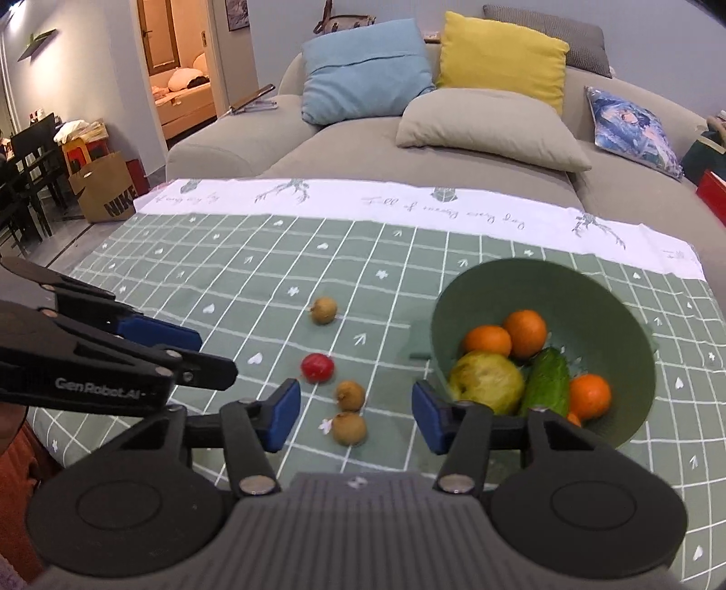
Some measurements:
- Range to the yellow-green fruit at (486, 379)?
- 226 mm
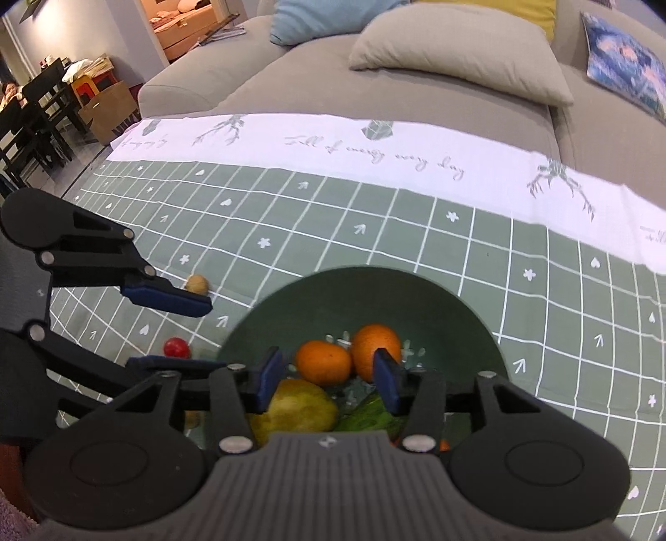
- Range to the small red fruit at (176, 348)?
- 276 mm
